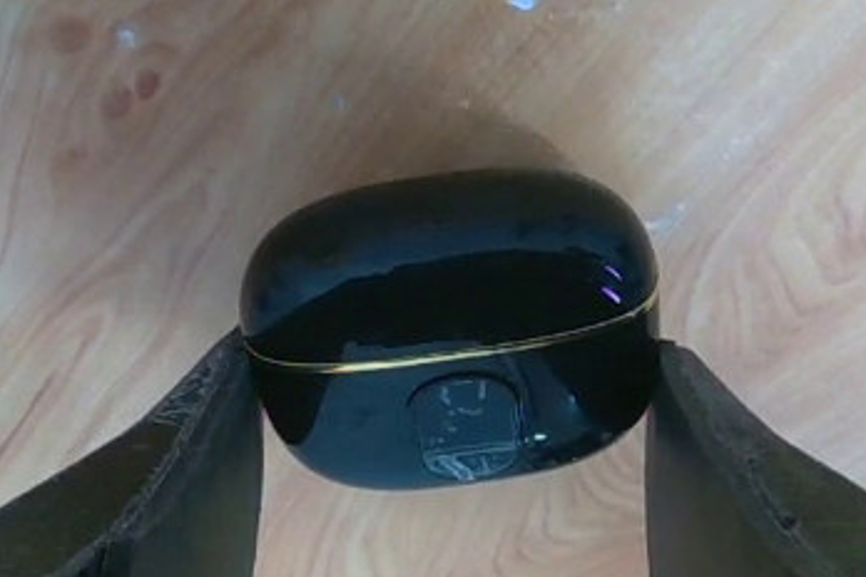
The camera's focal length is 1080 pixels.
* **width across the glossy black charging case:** 5.0 centimeters
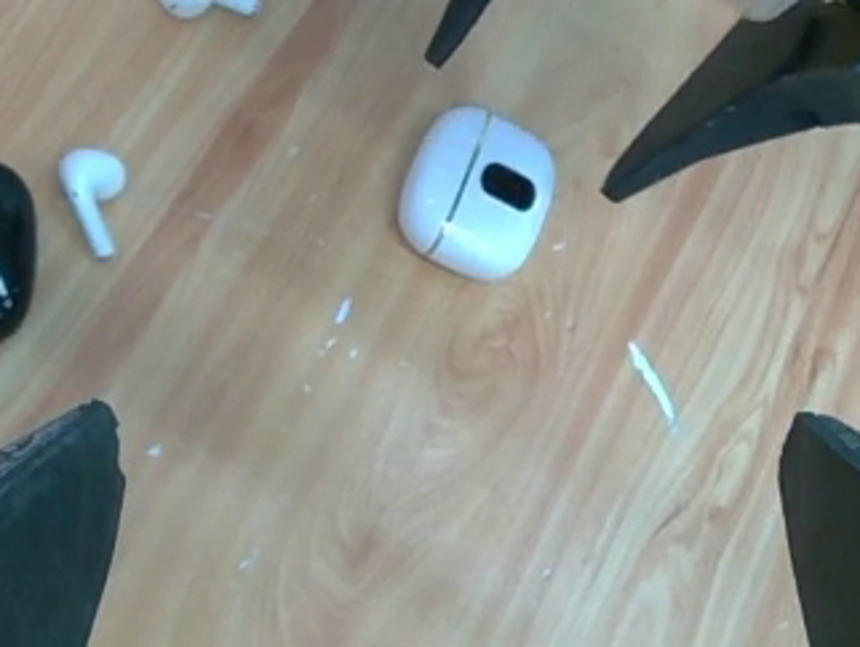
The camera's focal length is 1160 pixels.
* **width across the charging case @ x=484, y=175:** 4.4 centimeters
